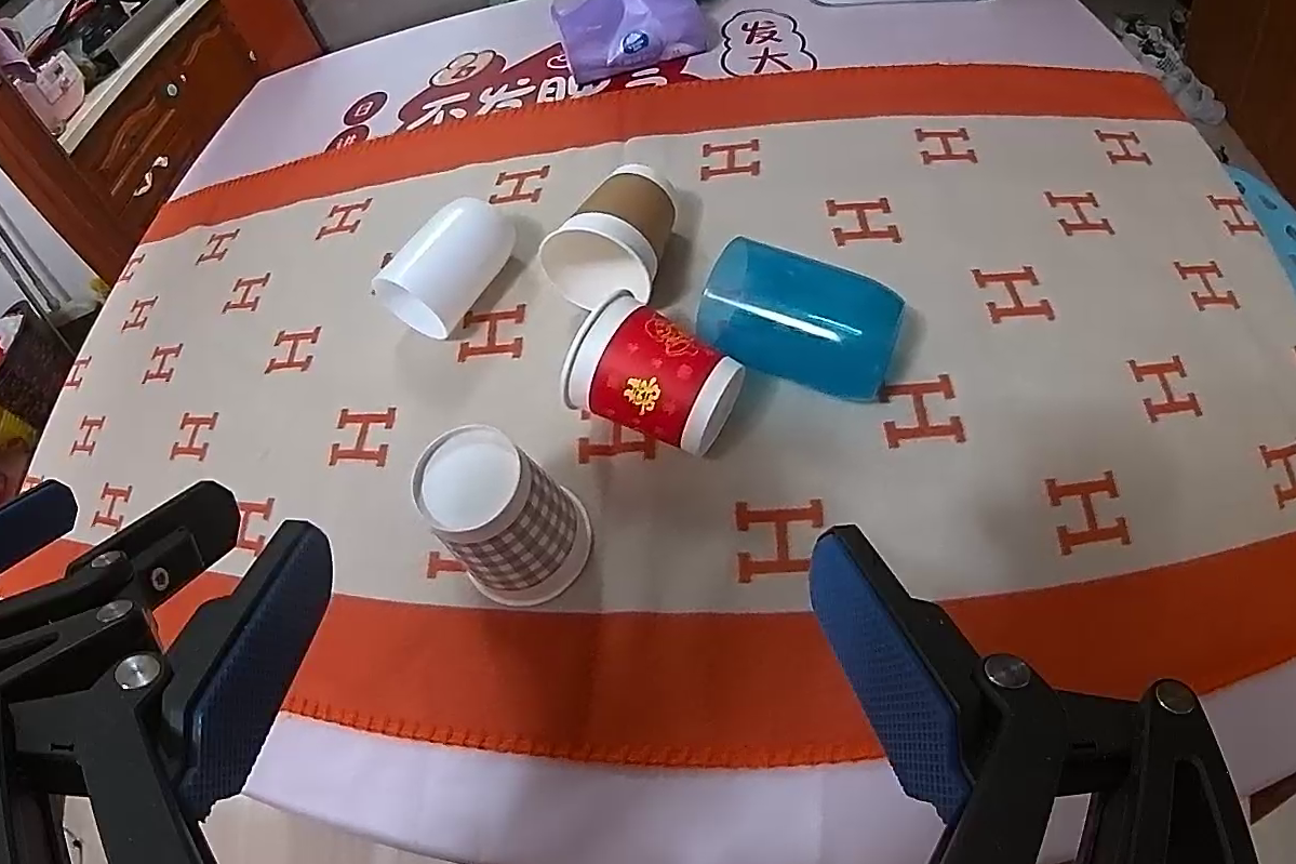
Q1. If the photo were flipped upside down, which of the checked paper cup seen at 503,521 or the brown paper cup seen at 609,243 would end up nearer the bottom edge?
[1] the checked paper cup [2] the brown paper cup
A1. 2

Q2. If the robot must leave behind whichever item appears nearer the bottom of the photo, which of the checked paper cup seen at 503,521 or the white cup seen at 444,264 does it take?
[1] the white cup [2] the checked paper cup
A2. 1

Q3. Suppose two grippers wait at opposite side edges of the image. Which one, left or right, has the shorter reach to the white cup seen at 444,264?
[1] left [2] right
A3. 1

